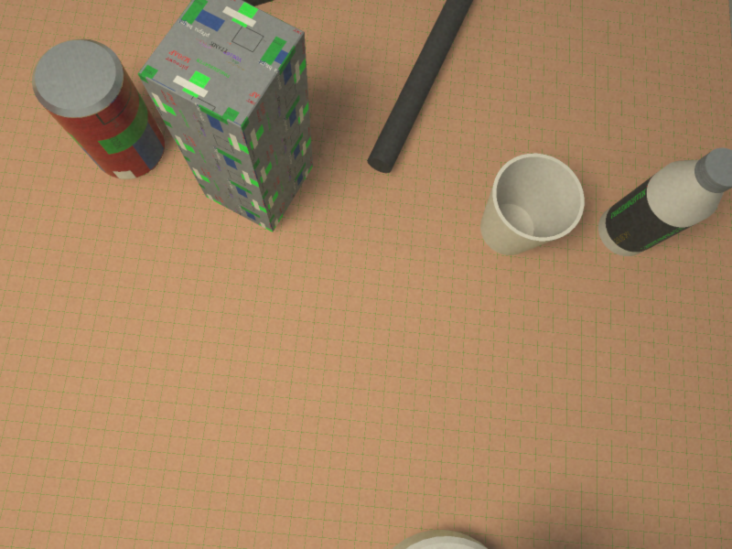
Q: What's the distance between the bottle @ (667, 203) and the point at (427, 59)? Use cm.
A: around 25.7 centimeters
Q: Depth of the point at (181, 442) from the viewer? Use cm.
A: around 48.5 centimeters
Q: Quick one: how much further out is the can @ (99, 107) than the box @ (236, 104)? Use cm.
A: around 8.1 centimeters
Q: How distant is the cup @ (531, 204) from the can @ (99, 107)? Use cm.
A: around 37.3 centimeters
Q: Which is further off, the cup @ (531, 204) or the bottle @ (667, 203)?
A: the cup
Q: Work out how far the point at (532, 198) is from the camera's viewpoint. Use cm.
A: around 53.1 centimeters
Q: Tell me if the point at (288, 166) is beyond 30 centimeters from the camera. (Y/N)
A: Y
